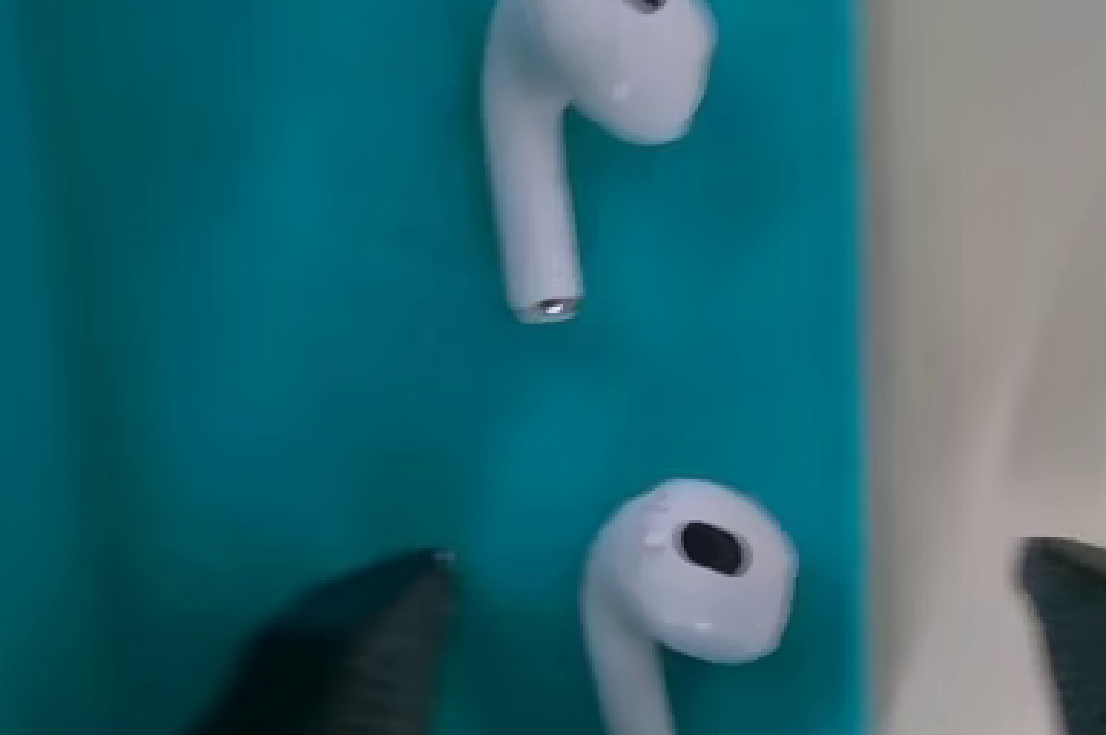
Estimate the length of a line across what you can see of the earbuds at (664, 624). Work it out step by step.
Actual size: about 2.7 cm
Edges: (603, 722), (746, 496)
Apparent size = sqrt((746 - 603)^2 + (722 - 496)^2) = 267 px
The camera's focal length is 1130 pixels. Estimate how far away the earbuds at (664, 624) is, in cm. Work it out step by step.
Depth = focal length * actual size / apparent size = 1130 * 2.7 / 267 = 11.4 cm
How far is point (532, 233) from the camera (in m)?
0.101
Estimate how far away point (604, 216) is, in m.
0.106
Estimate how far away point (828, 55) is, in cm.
10.7
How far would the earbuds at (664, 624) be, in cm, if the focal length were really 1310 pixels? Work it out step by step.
Depth = focal length * actual size / apparent size = 1310 * 2.7 / 267 = 13.2 cm
